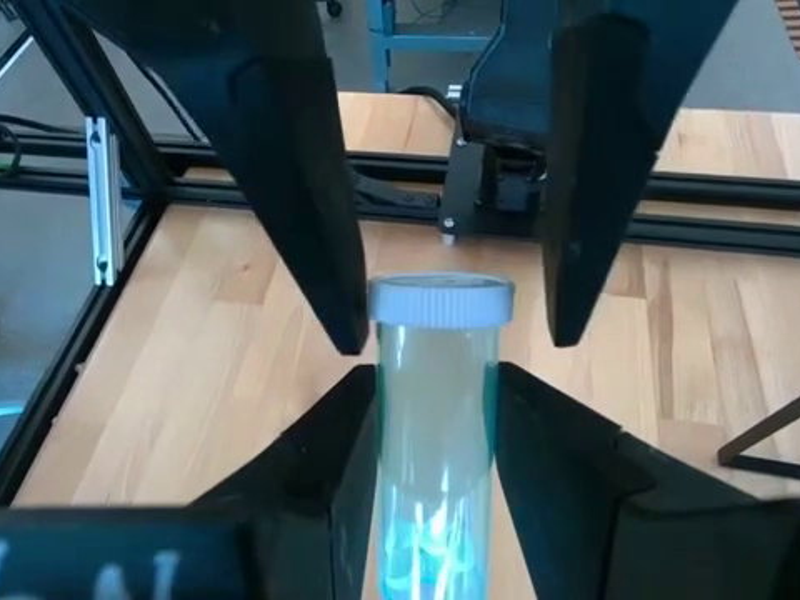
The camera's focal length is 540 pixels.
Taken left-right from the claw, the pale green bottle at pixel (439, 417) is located 2 millimeters left.
